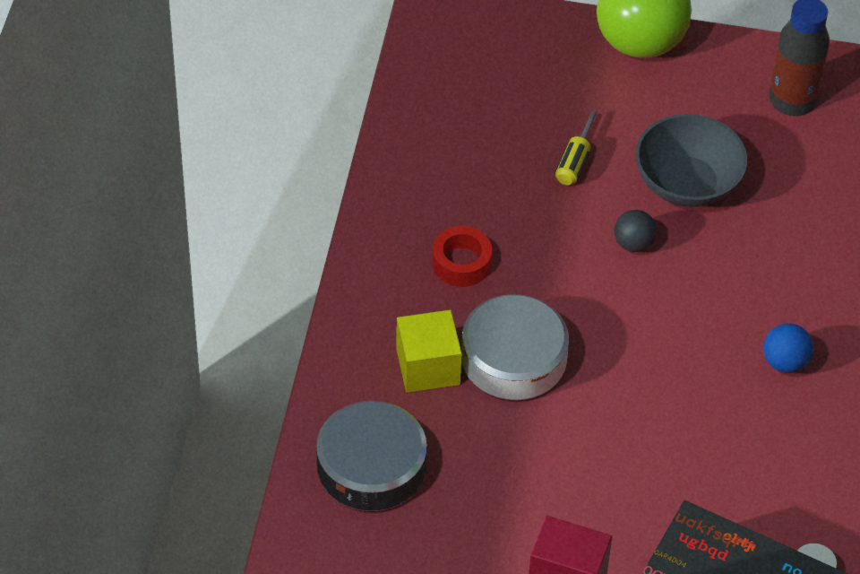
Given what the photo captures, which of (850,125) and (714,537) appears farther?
(850,125)

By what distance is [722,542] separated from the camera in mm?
2007

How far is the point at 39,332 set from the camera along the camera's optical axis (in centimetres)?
222.8

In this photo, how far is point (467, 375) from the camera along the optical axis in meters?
2.16

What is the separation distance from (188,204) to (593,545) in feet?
4.68

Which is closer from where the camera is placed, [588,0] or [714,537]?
[714,537]

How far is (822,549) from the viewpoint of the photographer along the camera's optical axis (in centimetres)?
205.5

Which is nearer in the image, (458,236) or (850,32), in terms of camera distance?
(458,236)

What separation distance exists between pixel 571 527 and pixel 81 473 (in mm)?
749

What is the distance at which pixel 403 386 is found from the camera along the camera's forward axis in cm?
215.8

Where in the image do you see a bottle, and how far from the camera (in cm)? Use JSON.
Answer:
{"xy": [800, 59], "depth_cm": 228.3}

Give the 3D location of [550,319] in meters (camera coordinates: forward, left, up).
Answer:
(2.157, -0.096, -0.026)

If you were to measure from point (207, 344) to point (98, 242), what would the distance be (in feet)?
2.24

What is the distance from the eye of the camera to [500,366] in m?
2.13

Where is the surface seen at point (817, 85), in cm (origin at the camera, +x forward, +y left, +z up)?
(231.8, -33.2, 17.2)

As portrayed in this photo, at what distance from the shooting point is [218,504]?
115.56 inches

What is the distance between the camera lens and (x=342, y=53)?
3338 millimetres

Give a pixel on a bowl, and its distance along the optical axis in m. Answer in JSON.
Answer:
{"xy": [691, 160], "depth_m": 2.302}

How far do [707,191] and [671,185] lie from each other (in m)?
0.03
